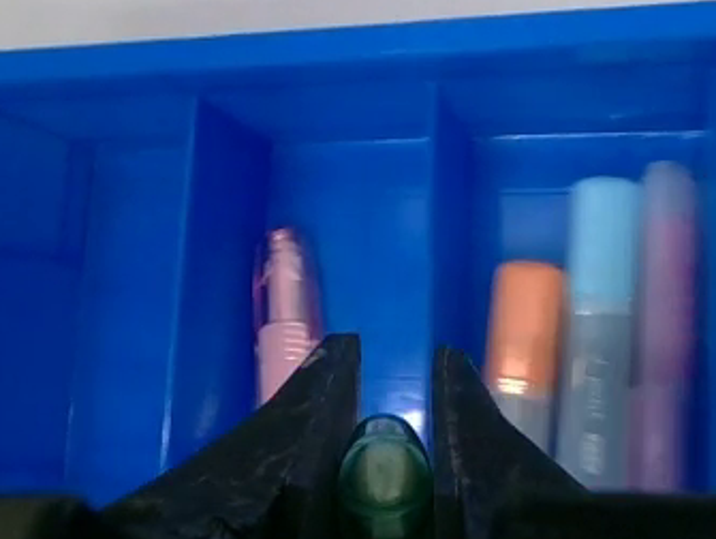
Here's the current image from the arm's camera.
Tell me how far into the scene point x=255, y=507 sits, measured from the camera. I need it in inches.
3.1 inches.
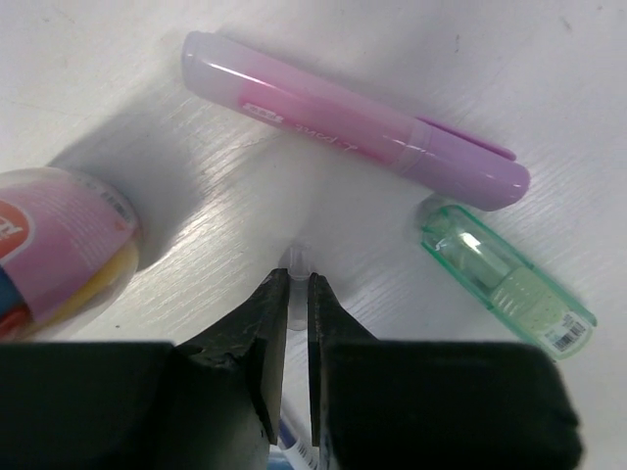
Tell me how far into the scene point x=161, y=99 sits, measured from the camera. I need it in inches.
5.1 inches.
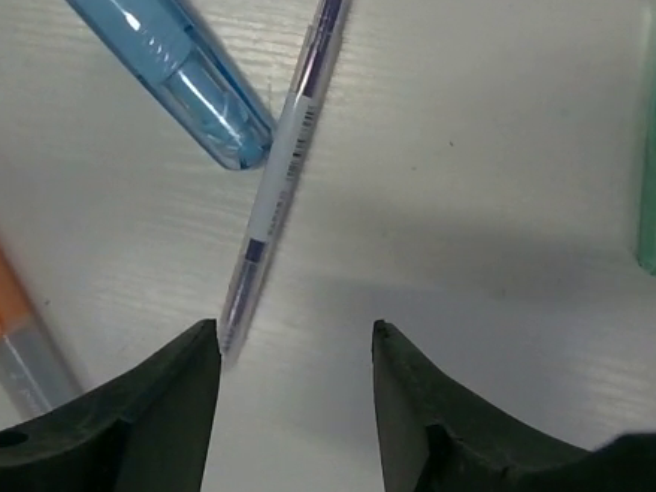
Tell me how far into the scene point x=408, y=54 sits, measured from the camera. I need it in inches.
7.0 inches.
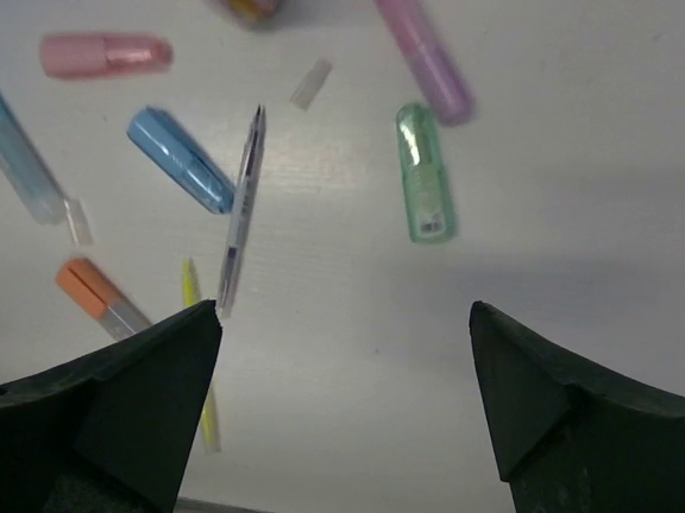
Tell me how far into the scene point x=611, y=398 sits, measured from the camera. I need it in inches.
2.9 inches.
